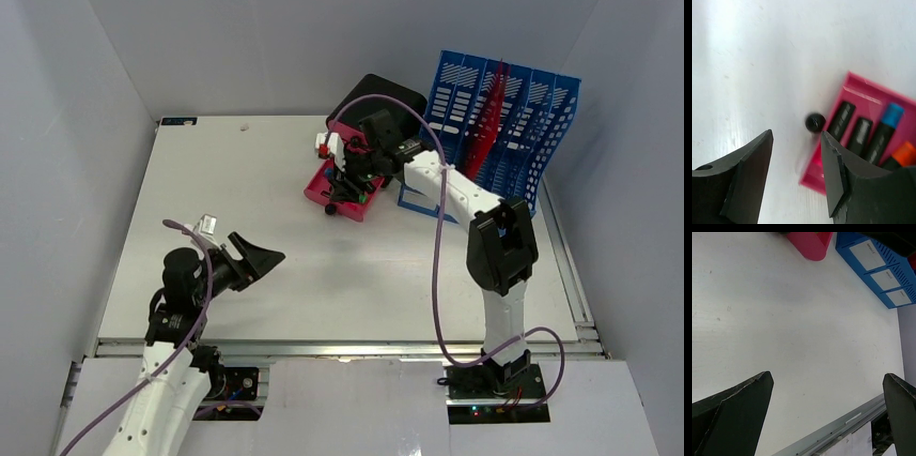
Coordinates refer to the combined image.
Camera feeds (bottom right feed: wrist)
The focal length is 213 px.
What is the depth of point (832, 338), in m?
0.438
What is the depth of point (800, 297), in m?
0.368
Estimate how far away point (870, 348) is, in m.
0.575
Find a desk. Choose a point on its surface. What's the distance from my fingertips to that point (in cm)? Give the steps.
Where the fingertips would meet: pixel (827, 376), depth ~ 14.9 cm
Desk: pixel (773, 318), depth ~ 31.8 cm
Ahead = object depth - fingertip depth = 31.8 - 14.9 = 16.9 cm
Right of the fingertips ~ -8.5 cm
Down from the fingertips ~ -6.8 cm
Straight-line distance = sqrt(ahead**2 + right**2 + down**2) = sqrt(16.9**2 + (-8.5)**2 + (-6.8)**2) = 20.1 cm
